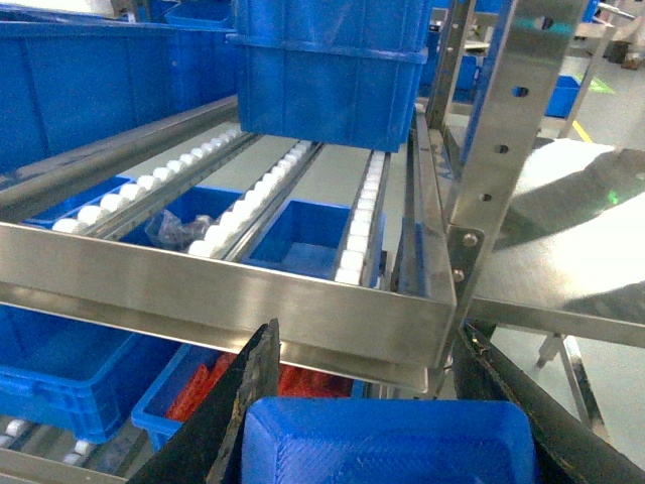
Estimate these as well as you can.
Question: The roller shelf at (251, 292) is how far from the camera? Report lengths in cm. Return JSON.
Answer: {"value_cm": 33.2}

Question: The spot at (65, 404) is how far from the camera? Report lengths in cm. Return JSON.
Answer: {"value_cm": 70.8}

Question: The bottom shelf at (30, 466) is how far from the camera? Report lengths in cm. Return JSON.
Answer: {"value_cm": 72.5}

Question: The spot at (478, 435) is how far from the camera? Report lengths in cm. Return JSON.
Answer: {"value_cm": 7.4}

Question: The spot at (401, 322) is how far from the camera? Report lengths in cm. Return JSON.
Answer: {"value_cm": 31.8}

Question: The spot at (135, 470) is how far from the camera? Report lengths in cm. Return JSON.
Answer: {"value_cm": 71.8}

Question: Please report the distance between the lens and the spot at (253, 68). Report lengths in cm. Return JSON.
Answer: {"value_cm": 72.1}

